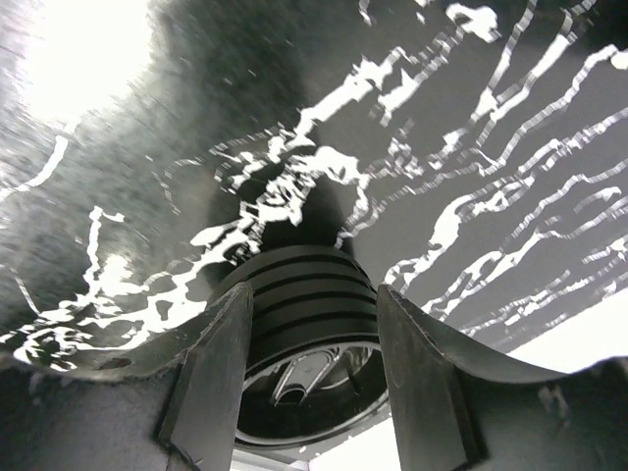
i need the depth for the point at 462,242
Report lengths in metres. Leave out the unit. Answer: 0.224
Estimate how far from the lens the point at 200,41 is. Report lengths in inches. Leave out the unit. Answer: 5.1
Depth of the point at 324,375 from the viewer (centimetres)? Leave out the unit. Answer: 19.4
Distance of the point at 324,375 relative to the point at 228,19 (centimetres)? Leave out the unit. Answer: 16.1
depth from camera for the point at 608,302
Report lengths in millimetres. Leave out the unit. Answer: 310
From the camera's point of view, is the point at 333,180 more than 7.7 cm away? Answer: Yes.
